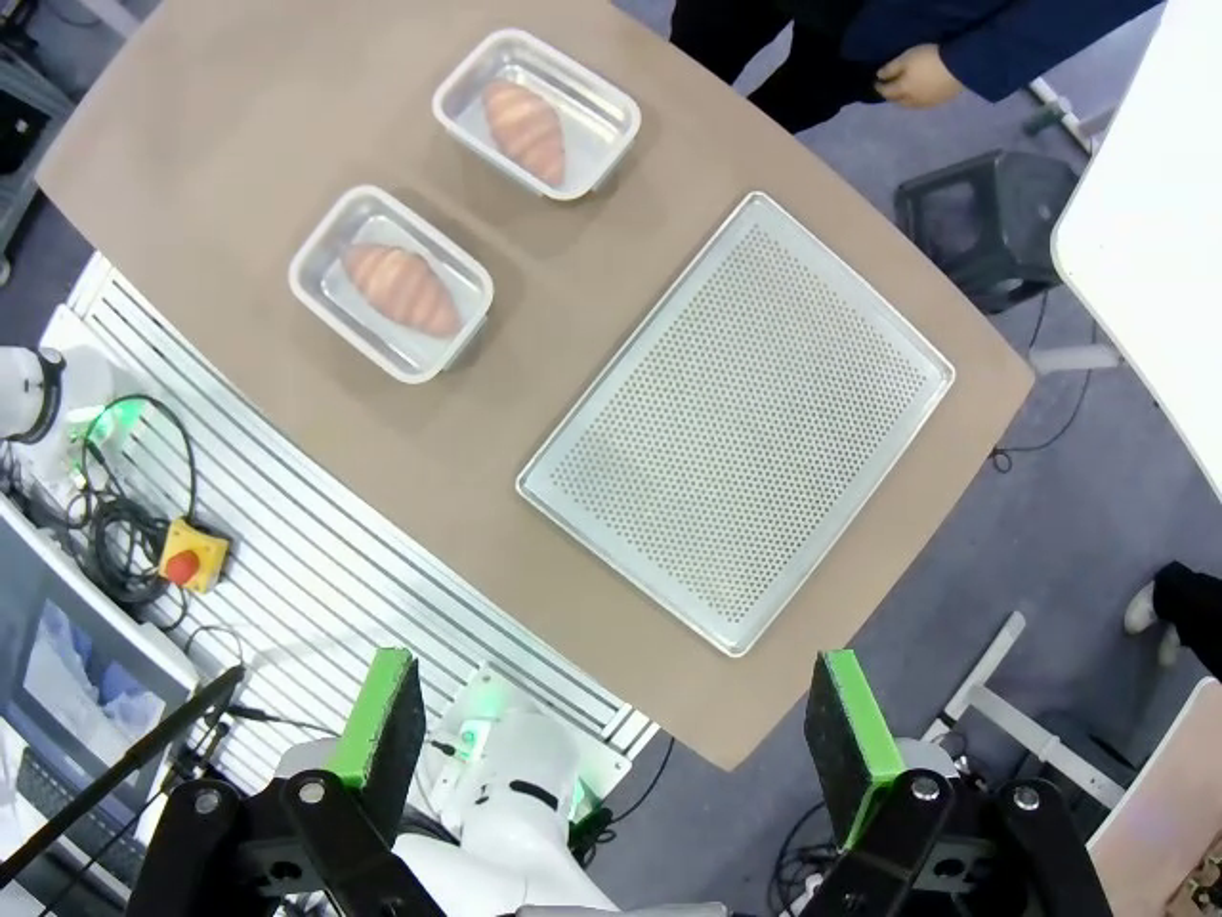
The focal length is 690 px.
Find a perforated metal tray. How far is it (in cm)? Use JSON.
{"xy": [736, 434], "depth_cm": 71.1}
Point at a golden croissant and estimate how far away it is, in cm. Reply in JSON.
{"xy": [396, 281], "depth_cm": 64.6}
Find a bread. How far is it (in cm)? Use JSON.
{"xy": [524, 125], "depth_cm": 63.1}
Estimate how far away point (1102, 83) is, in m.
1.567
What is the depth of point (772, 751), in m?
1.701
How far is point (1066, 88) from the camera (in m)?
1.569
